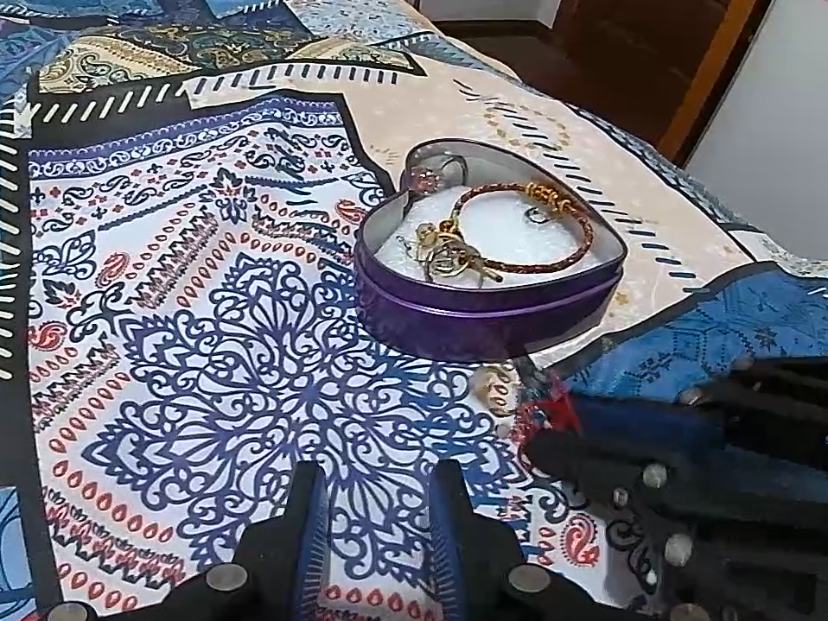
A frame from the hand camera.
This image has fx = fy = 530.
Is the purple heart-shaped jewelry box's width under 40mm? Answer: No.
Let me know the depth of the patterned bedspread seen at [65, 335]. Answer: The distance from the camera to the patterned bedspread comes out to 159mm.
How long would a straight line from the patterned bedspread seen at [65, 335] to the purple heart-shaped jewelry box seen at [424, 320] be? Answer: Measured in 3D, the distance from the patterned bedspread seen at [65, 335] to the purple heart-shaped jewelry box seen at [424, 320] is 123mm.
